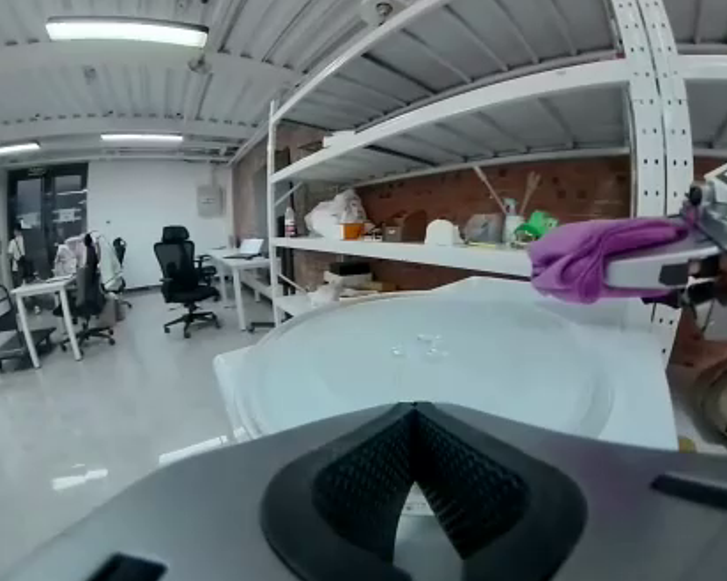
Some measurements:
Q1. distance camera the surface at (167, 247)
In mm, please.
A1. 2803 millimeters

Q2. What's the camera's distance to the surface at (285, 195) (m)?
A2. 1.844 meters

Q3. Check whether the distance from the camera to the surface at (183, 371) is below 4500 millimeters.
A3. Yes

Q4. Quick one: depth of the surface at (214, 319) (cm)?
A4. 315.6 centimeters

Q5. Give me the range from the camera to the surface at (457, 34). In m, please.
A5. 0.728 meters

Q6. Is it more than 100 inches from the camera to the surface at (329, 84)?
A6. No

